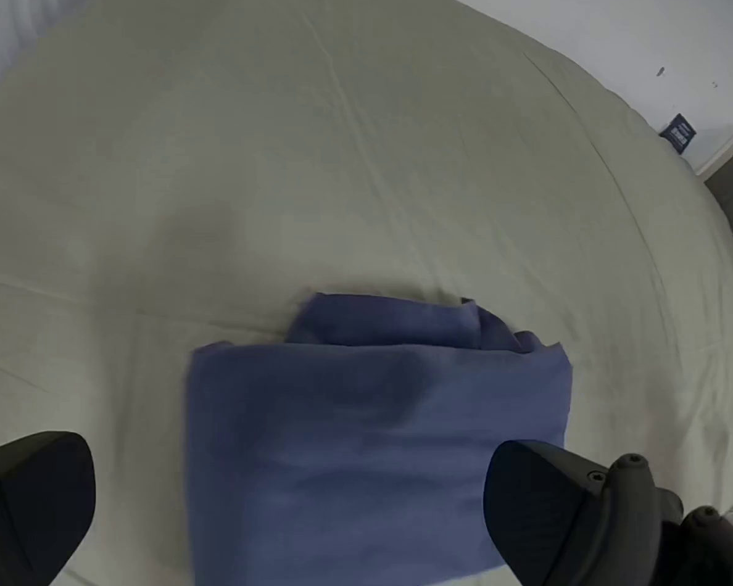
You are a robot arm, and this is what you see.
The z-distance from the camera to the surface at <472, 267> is 23.9 centimetres.
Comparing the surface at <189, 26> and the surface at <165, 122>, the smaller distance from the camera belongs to the surface at <165, 122>.
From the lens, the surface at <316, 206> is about 21.1 centimetres away.
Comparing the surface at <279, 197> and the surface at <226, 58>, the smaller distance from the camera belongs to the surface at <279, 197>.
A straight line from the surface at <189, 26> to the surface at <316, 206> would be 24.6 centimetres long.
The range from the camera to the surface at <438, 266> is 22.8 centimetres.
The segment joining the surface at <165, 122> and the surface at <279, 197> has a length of 10.3 centimetres.
